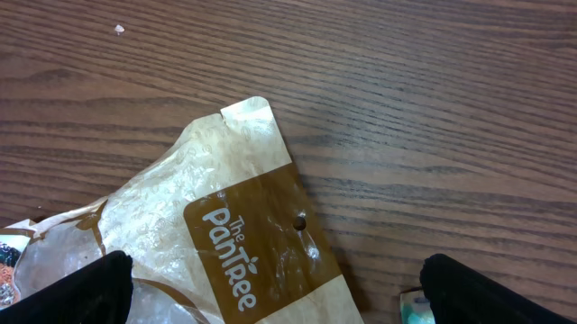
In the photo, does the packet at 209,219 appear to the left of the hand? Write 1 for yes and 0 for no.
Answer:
1
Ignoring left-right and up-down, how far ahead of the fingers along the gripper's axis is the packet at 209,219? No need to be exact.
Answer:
around 0.05 meters
